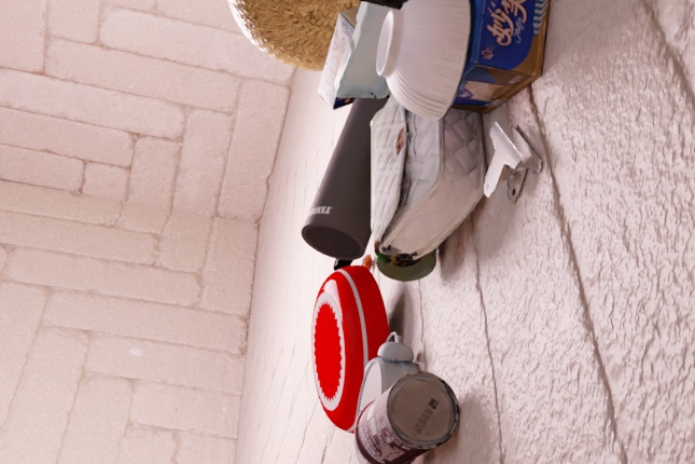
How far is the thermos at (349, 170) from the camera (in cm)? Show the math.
Opposite edges: (387, 98), (325, 254)
True span across the view ≈ 21.3 cm
Span in the image = √((387 - 325)² + (254 - 98)²) = 168 px
Focal length ≈ 990 px
Depth = focal length · true span / span in the image = 990 · 21.3 / 168 = 125.5 cm
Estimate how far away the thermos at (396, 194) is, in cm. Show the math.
Opposite edges: (379, 113), (418, 280)
True span across the view ≈ 19.5 cm
Span in the image = √((418 - 379)² + (280 - 113)²) = 171 px
Depth = focal length · true span / span in the image = 990 · 19.5 / 171 = 112.9 cm
